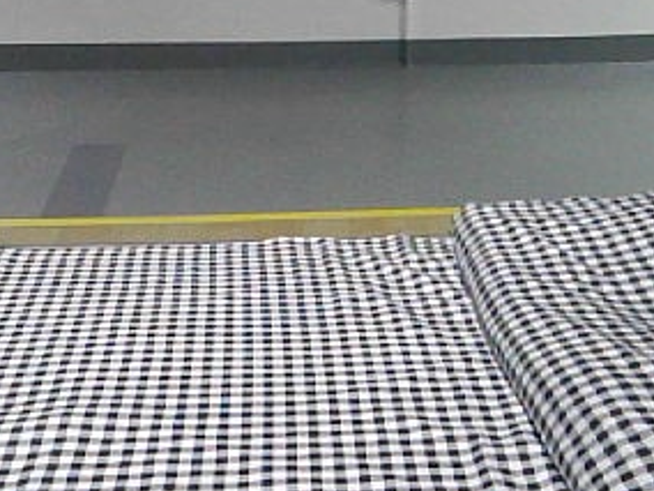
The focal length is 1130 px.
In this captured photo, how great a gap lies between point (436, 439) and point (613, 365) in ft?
0.559

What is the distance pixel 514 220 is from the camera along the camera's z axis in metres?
1.378

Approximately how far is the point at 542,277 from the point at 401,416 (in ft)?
0.869

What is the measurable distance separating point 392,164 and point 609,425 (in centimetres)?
262.3

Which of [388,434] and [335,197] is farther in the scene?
[335,197]

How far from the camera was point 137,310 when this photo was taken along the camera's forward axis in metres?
1.290

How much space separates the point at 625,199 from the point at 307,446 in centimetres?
59.3

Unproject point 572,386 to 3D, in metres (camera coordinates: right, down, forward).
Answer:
(0.214, 0.123, 0.983)

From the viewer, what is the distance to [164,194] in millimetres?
3283

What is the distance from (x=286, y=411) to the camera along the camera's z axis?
1.062 metres

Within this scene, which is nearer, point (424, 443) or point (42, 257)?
point (424, 443)

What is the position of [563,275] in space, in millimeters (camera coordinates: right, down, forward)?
(254, 33, 1217)

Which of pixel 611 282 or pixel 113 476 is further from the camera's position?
pixel 611 282

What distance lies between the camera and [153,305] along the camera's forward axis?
1.303m

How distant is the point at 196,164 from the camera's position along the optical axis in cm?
354.2

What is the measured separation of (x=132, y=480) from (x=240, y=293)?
1.297ft

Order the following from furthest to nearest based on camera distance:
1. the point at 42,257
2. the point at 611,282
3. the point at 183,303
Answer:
the point at 42,257 > the point at 183,303 > the point at 611,282

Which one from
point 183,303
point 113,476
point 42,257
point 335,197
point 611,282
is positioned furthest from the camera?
point 335,197

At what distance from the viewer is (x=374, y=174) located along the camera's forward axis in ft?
11.251

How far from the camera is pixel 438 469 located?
3.155 ft

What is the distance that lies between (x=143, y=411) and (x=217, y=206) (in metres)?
2.130

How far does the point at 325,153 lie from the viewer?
3.617 m

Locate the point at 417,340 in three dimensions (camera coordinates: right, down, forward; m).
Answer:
(0.096, 0.100, 1.194)
